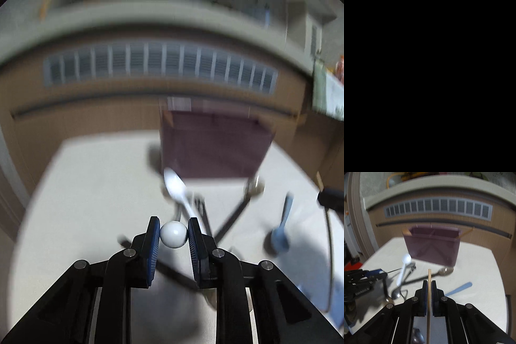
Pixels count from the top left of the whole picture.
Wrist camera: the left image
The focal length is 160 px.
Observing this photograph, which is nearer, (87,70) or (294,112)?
(87,70)

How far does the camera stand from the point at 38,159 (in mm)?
355

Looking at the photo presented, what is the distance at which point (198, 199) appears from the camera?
0.782 ft

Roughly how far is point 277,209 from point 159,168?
0.22 metres

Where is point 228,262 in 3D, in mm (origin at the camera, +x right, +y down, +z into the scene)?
(27, 42, 64)

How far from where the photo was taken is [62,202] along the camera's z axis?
20.6cm

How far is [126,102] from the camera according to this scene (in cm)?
33.3

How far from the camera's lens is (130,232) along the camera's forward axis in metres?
0.18

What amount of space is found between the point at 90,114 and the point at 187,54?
0.840 ft

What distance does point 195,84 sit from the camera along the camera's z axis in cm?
33.2

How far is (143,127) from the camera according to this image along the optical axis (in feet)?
1.24

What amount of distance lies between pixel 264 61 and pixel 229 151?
31.3 cm

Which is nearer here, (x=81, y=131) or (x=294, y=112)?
(x=81, y=131)

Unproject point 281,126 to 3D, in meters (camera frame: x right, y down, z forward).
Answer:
(0.359, -0.154, 0.434)

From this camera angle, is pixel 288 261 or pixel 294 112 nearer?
pixel 288 261

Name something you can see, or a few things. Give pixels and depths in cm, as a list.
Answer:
- black-handled metal spoon (244, 201): 23.8 cm
- blue plastic spoon (282, 227): 19.6 cm
- white plastic spoon (176, 189): 22.7 cm

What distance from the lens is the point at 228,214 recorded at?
218 millimetres

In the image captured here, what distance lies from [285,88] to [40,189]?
65.2 cm
